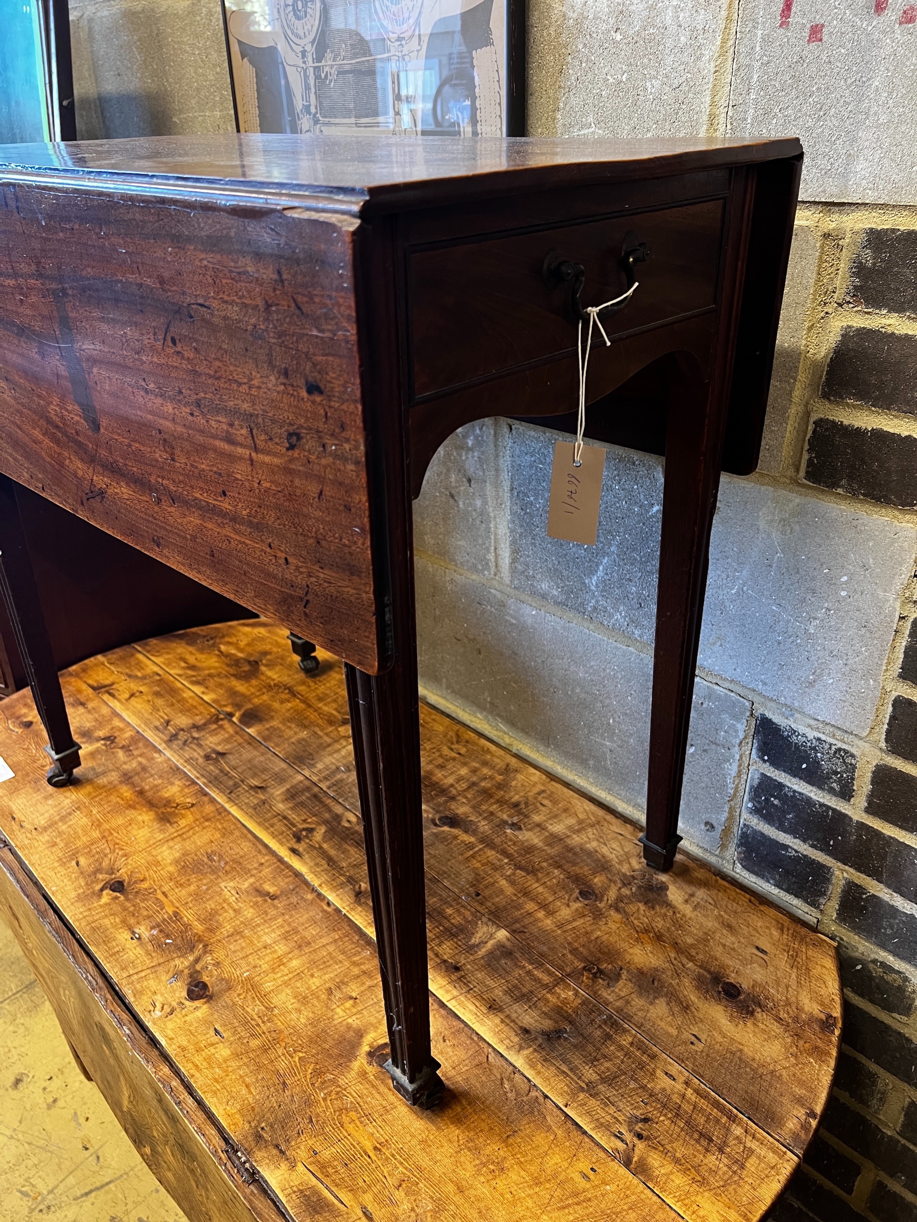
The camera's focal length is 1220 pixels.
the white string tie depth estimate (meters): 1.02
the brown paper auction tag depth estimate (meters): 1.21
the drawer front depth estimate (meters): 0.97
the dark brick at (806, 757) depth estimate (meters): 1.33
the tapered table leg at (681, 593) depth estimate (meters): 1.29
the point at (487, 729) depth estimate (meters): 1.78
